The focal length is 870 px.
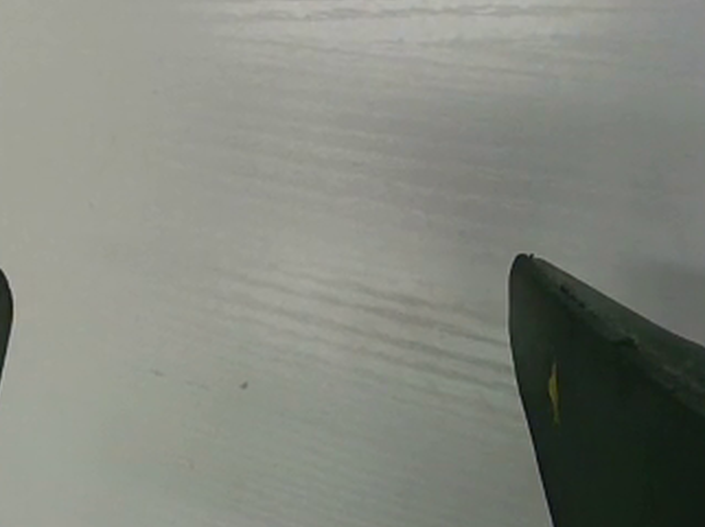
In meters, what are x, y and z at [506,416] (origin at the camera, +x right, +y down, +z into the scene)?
(0.035, 0.035, 0.206)

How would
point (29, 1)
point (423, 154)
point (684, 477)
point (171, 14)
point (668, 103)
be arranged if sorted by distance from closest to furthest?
point (684, 477)
point (668, 103)
point (423, 154)
point (171, 14)
point (29, 1)

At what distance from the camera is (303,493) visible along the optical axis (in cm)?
23.5

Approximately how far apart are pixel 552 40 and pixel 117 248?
13.7 cm

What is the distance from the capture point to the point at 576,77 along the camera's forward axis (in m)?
0.186

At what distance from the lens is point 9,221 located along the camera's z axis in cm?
27.0

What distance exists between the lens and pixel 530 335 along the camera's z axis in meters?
0.141

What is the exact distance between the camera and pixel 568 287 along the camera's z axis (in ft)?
0.426

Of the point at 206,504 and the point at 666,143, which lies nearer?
the point at 666,143

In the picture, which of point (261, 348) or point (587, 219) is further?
point (261, 348)

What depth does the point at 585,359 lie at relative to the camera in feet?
0.382

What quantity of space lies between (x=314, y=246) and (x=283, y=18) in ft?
0.192

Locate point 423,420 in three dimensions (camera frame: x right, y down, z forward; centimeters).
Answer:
(1.7, 3.8, 21.6)

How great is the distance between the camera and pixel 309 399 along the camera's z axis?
229 mm

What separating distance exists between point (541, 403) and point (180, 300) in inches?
5.19

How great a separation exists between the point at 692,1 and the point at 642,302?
6.3 cm

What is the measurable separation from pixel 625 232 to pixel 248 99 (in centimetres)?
9.9

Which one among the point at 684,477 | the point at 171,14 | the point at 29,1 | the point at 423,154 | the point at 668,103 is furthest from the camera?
the point at 29,1

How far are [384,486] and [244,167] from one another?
0.089 m

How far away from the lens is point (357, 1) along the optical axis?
0.673 feet

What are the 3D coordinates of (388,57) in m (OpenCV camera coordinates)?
(0.009, -0.049, 0.204)

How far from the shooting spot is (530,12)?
188mm

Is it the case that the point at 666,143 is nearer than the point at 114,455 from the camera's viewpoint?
Yes
